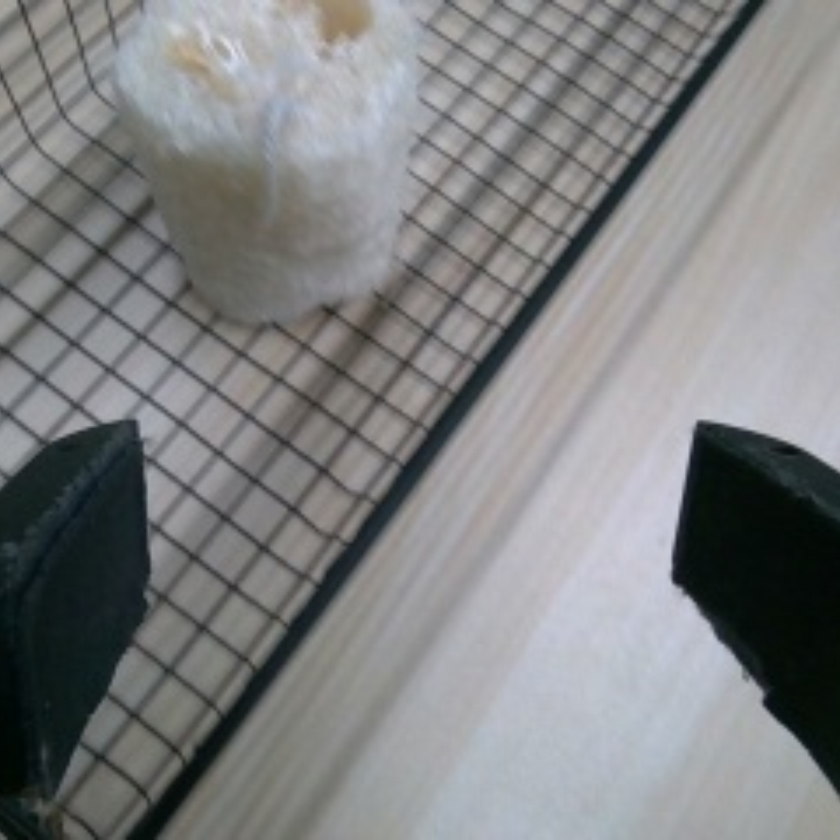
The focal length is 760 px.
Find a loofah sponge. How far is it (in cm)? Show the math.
Location: (267, 85)
Edge pixels: (141, 161), (404, 161)
Size in the image = 404 - 141 = 263 px
Actual size ~ 5.3 cm
Depth = focal length * actual size / size in the image = 760 * 5.3 / 263 = 15.3 cm
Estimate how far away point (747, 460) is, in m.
0.085
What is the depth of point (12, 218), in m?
0.219
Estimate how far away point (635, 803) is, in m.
0.193
